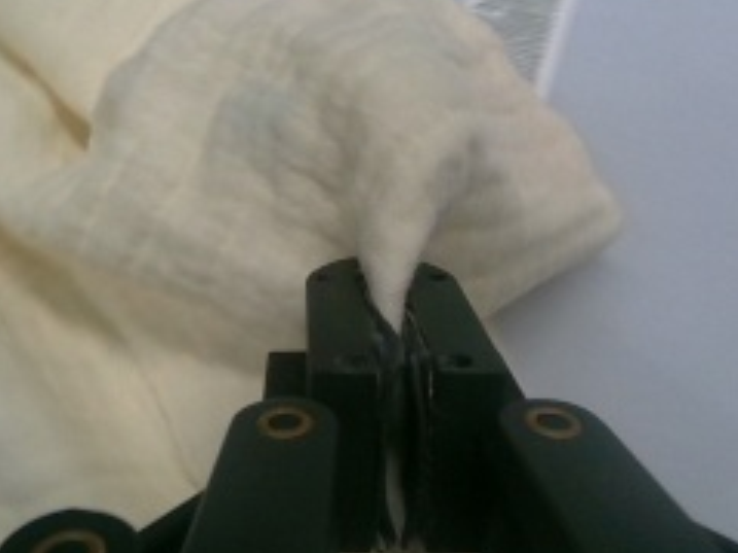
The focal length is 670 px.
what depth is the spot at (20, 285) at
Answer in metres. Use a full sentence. Looking through the camera, the spot at (20, 285) is about 0.159 metres away.
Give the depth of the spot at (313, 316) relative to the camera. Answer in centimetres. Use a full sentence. The camera is separated from the spot at (313, 316) by 8.9 centimetres.
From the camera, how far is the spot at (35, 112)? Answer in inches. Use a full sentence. The estimated depth of the spot at (35, 112) from the camera is 7.1 inches.
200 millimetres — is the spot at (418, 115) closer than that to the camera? yep
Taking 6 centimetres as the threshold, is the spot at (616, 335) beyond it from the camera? yep
